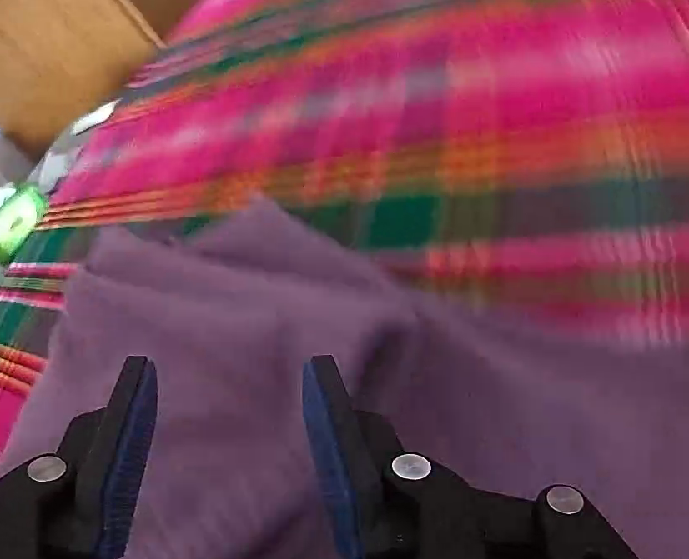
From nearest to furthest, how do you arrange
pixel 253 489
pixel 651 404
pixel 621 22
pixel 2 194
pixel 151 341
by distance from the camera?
pixel 651 404 < pixel 253 489 < pixel 151 341 < pixel 621 22 < pixel 2 194

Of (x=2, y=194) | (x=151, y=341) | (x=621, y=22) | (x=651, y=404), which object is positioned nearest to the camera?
(x=651, y=404)

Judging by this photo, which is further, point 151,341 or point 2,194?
point 2,194

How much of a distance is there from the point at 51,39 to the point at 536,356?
52.58 inches

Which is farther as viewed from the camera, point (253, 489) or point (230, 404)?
point (230, 404)

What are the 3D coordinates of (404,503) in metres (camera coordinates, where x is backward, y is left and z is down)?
(-0.077, -0.011, 0.036)

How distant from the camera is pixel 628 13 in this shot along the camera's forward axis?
24.0 cm

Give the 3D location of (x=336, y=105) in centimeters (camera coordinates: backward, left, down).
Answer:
(-30.7, 0.3, -10.7)

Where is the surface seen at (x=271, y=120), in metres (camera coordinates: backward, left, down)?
(-0.330, 0.047, -0.106)

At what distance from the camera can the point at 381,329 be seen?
0.557 feet

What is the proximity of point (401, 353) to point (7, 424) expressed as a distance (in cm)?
26.0

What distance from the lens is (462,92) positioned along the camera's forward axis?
0.26 m

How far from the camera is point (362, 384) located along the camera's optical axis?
16.9 cm

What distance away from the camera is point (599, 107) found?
21.6 cm

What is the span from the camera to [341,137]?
0.945 ft

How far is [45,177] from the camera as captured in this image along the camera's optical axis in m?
0.79

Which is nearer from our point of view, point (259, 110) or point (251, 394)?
point (251, 394)

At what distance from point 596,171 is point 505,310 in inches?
2.97

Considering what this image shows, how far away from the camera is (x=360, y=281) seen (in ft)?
0.63

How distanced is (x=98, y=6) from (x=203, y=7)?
597 mm

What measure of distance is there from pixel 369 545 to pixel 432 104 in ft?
0.80

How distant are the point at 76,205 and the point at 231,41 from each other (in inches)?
8.58

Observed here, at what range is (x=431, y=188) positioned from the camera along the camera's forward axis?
235mm
